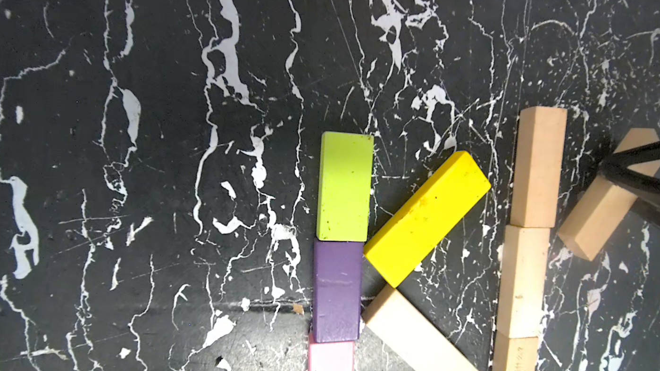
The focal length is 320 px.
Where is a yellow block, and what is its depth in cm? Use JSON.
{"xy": [449, 193], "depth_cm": 20.2}
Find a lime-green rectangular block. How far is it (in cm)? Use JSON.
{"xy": [346, 156], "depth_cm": 18.7}
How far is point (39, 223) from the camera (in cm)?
17.5
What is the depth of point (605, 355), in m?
0.262
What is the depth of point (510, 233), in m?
0.226
